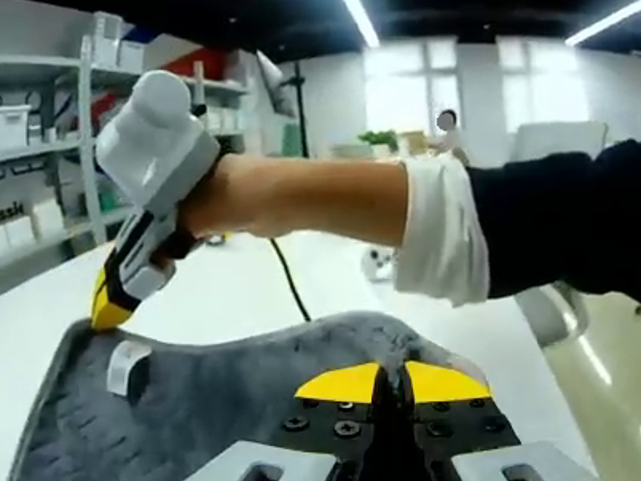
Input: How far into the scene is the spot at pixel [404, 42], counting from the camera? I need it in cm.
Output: 504.0
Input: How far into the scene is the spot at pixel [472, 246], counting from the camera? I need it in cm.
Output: 19.4
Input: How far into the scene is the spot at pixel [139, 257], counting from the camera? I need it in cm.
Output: 22.1
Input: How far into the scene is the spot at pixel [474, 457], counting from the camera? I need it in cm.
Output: 5.3
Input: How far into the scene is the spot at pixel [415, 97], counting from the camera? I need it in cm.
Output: 526.0
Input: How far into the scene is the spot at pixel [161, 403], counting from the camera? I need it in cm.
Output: 17.8
